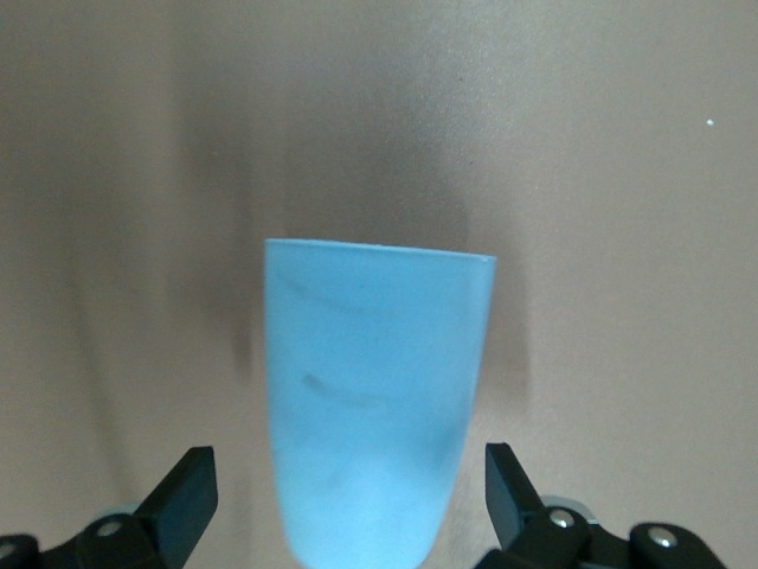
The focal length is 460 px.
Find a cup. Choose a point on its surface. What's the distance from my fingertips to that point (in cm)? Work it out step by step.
Where the fingertips would meet: at (351, 453), depth ≈ 16.4 cm
Cup: at (373, 379), depth ≈ 14.5 cm
Ahead = object depth - fingertip depth = 14.5 - 16.4 = -1.9 cm
Right of the fingertips ≈ 0.8 cm
Down from the fingertips ≈ -3.0 cm
Straight-line distance = √(ahead² + right² + down²) = √((-1.9)² + 0.8² + (-3.0)²) = 3.6 cm
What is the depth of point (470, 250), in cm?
18.7
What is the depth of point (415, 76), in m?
0.186
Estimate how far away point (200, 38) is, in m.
0.193
